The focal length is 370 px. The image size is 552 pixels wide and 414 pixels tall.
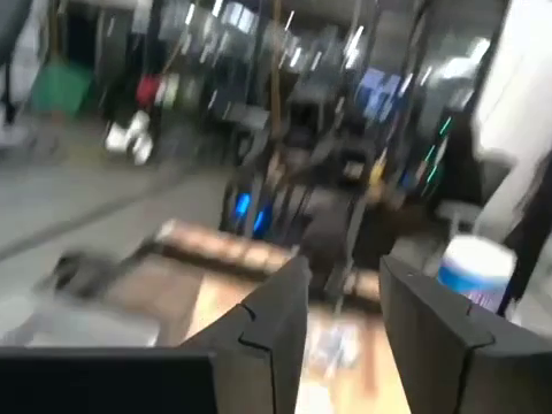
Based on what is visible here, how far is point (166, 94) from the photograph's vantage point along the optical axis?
15.116 feet

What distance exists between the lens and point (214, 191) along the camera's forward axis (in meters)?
4.09

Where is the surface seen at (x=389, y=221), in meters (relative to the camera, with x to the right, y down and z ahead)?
(0.678, 0.086, 2.170)

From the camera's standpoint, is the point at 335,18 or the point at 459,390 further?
the point at 335,18

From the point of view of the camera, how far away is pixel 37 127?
4.71m

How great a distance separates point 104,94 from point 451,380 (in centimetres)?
546.3

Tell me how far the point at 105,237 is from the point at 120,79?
2.90m

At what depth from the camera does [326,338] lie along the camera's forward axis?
2.121 ft

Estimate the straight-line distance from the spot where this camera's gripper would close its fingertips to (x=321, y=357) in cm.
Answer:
54.4

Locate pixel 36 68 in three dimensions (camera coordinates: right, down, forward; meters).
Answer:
(-2.797, -1.625, 4.641)

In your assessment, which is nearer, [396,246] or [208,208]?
[396,246]

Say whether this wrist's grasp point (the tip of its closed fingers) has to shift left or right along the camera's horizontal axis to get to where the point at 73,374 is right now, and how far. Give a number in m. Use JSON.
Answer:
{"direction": "left", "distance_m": 0.040}

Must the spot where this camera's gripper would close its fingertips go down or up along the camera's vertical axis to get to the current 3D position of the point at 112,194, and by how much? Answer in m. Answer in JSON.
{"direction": "up", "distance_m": 0.125}

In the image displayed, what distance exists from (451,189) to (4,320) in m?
1.98

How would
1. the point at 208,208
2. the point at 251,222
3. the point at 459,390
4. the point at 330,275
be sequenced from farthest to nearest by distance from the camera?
1. the point at 208,208
2. the point at 251,222
3. the point at 330,275
4. the point at 459,390

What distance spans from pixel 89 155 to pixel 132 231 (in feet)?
6.69

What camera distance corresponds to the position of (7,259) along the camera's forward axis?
221.3cm

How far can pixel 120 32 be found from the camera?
15.322ft

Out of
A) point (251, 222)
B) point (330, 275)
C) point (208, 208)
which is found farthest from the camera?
point (208, 208)

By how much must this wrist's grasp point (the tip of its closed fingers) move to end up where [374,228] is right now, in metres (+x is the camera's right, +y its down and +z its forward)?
(0.578, 0.110, 2.109)

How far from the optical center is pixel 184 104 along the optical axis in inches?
184.01

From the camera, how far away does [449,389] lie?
0.06 m

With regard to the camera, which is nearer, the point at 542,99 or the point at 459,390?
the point at 459,390

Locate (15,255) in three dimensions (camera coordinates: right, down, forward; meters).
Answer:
(-1.474, 0.280, 2.252)

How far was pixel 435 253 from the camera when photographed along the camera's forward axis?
87.69 inches

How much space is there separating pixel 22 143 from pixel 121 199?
143.7 cm

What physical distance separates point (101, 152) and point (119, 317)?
14.459ft
